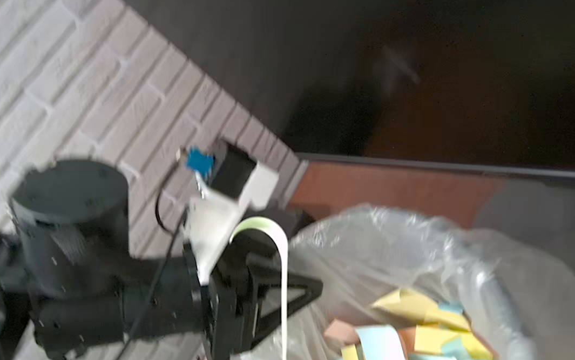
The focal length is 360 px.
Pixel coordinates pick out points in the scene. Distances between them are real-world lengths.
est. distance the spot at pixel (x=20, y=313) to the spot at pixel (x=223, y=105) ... 672mm
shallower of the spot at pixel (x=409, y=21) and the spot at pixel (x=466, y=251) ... The spot at pixel (x=466, y=251)
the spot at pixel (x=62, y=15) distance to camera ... 664mm
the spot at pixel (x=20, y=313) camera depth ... 235mm
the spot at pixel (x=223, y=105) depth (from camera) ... 860mm
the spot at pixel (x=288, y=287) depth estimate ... 278mm
